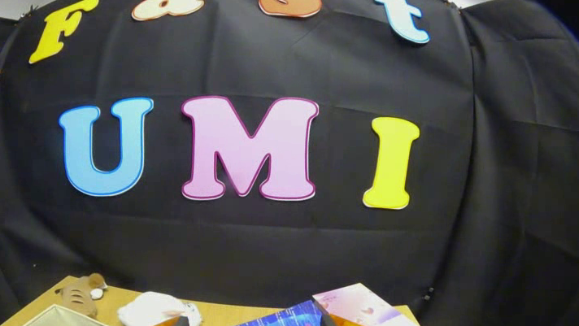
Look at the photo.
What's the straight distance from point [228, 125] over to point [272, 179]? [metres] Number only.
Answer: 0.205
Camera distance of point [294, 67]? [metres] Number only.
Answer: 0.718
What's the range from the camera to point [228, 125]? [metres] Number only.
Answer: 0.693
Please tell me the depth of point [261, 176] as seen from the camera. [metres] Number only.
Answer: 0.714
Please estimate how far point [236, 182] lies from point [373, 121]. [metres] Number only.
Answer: 0.443
